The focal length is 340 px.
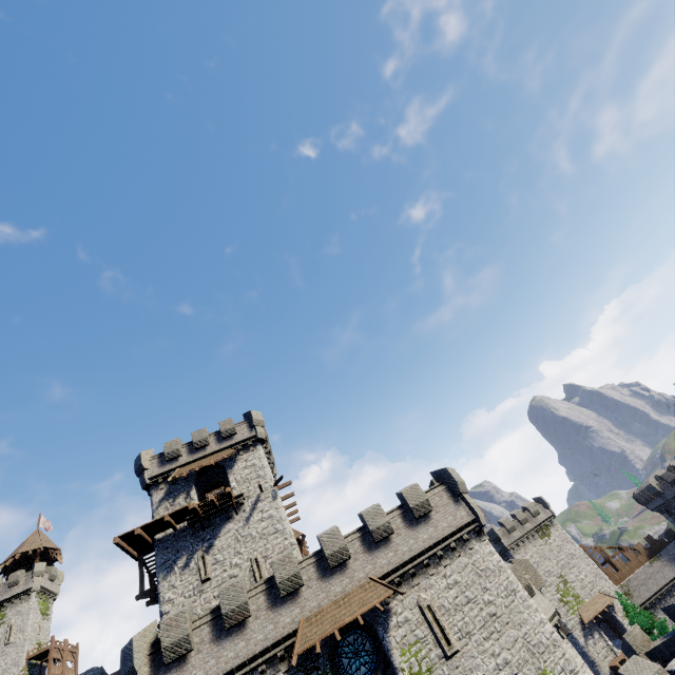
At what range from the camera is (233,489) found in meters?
28.8

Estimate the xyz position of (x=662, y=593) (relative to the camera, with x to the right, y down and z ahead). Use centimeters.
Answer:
(4411, 3467, 4575)

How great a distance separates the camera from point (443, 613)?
18.4 metres

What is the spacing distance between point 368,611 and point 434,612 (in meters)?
3.53

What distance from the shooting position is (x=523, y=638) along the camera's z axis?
57.5ft

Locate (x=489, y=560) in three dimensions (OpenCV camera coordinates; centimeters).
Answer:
(911, 1333, 2017)

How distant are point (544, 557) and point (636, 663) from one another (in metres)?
38.8

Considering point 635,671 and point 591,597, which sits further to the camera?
point 591,597

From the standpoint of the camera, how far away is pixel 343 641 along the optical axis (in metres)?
18.2

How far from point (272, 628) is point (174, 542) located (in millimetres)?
12378

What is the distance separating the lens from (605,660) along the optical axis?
131 feet

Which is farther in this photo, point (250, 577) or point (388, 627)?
point (250, 577)

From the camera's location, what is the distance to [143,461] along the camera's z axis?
3012 cm

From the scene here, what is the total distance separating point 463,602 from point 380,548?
5.09 meters

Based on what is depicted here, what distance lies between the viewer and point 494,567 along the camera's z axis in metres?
19.9

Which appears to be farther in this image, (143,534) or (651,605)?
(651,605)

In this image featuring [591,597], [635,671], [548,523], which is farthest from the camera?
[548,523]

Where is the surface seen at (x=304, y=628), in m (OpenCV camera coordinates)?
(-1.72, 15.05, 17.48)

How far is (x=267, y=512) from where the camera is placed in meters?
27.6

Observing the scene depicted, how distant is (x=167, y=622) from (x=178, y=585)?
744cm

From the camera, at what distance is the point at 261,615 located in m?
18.1

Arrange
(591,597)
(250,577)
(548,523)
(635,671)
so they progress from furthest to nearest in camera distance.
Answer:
(548,523) → (591,597) → (250,577) → (635,671)

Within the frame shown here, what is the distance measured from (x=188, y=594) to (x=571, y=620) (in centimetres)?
4798
